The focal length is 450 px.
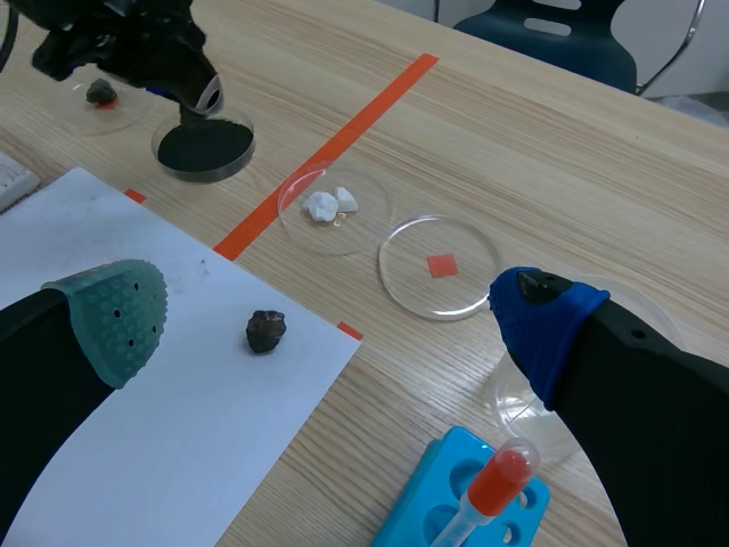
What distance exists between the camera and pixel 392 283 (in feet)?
1.09

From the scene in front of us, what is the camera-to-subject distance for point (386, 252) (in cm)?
34.6

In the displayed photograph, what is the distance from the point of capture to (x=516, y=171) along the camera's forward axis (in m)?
0.40

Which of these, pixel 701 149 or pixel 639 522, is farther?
pixel 701 149

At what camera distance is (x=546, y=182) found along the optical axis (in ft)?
1.28

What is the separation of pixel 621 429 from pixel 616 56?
3.865 ft

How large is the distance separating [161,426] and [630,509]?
0.27m

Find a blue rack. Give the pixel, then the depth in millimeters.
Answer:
[444, 470], 195 millimeters

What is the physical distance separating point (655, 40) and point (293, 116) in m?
1.43

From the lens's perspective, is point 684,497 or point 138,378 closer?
point 684,497

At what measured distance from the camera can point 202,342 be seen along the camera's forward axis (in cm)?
30.2

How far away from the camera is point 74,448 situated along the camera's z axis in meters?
0.26

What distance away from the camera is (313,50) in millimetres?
488

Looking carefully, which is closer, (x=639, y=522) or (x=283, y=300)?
(x=639, y=522)

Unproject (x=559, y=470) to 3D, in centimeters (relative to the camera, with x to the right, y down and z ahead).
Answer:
(11.3, 12.0, 26.5)

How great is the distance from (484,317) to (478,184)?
0.13 metres

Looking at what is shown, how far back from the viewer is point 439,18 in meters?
1.18

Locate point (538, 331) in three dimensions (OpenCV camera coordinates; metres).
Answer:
(0.037, 0.013, 0.099)
